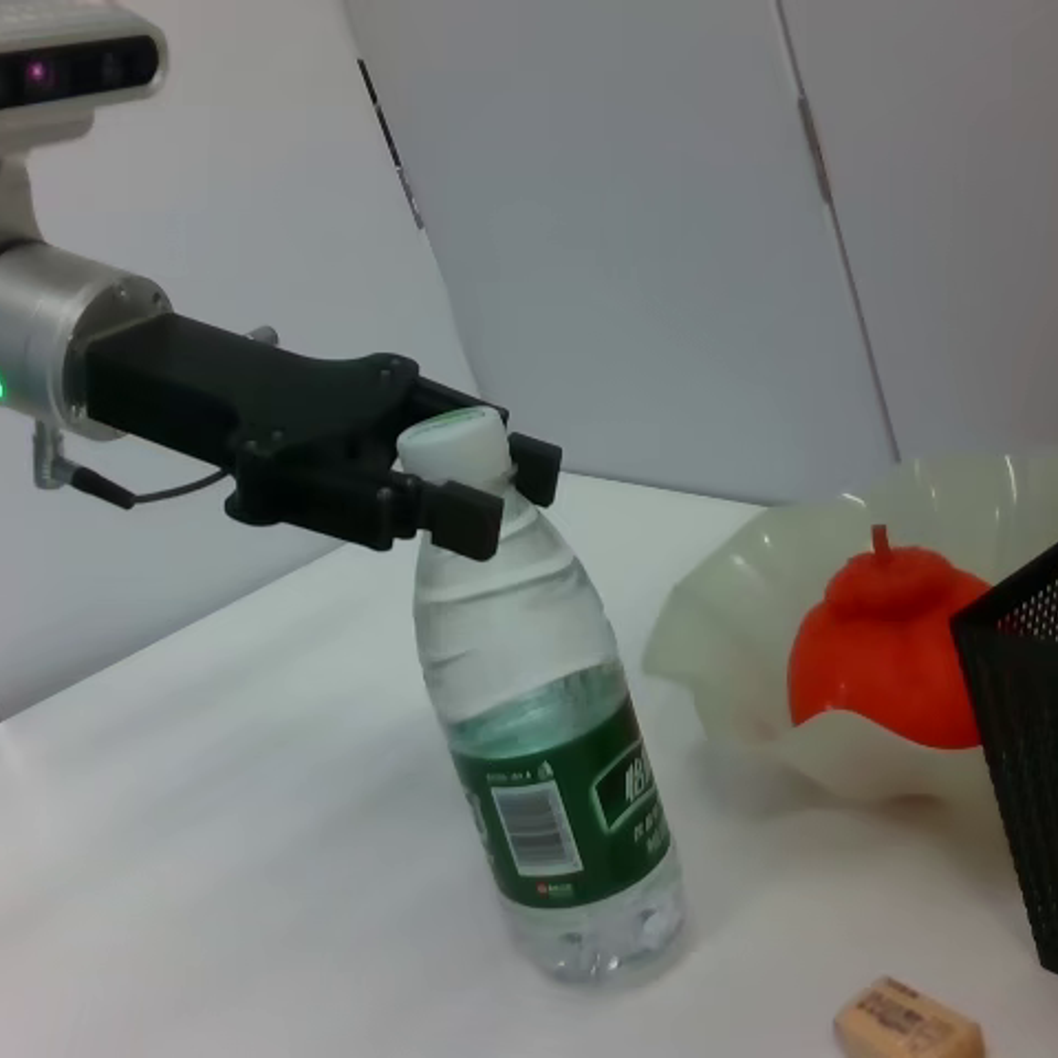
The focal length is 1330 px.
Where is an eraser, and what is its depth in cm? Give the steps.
Location: (911, 1021)
Opposite edges: (836, 1017), (968, 1017)
Apparent span = 968 - 836 = 132 px
Physical span ≈ 3.3 cm
Depth = focal length · physical span / apparent span = 1330 · 3.3 / 132 = 33.2 cm
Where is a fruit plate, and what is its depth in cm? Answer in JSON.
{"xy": [724, 640], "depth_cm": 52.8}
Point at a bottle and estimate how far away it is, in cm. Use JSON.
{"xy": [541, 730], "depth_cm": 39.5}
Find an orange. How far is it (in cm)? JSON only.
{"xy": [889, 644], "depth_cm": 45.5}
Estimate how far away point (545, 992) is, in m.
0.431
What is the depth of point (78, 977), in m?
0.544
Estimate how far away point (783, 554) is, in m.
0.565
